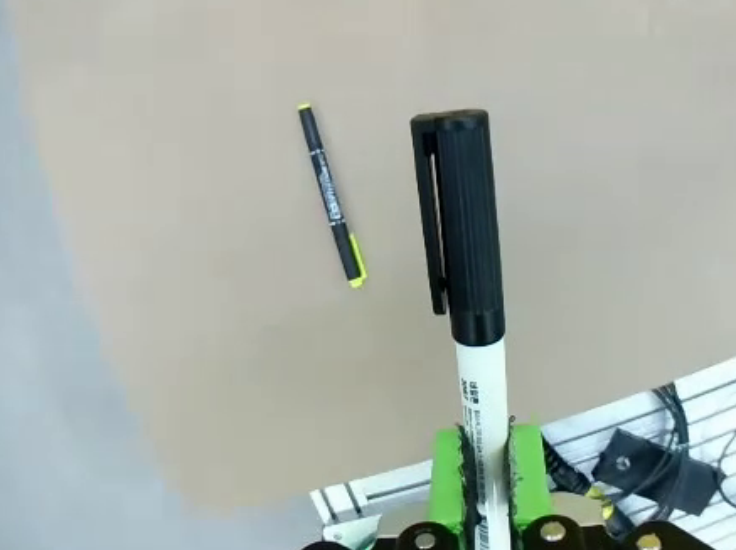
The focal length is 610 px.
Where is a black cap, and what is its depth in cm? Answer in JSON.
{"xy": [452, 142], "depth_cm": 11.1}
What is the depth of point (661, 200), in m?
0.42
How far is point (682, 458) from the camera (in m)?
0.59
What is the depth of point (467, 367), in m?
0.13
